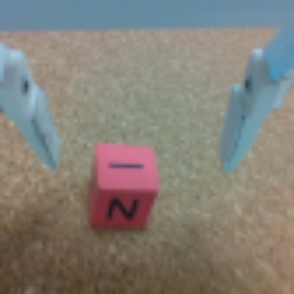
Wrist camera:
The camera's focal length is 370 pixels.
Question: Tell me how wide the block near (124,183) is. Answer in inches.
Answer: 1.4

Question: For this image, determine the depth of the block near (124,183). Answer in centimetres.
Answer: 19.9

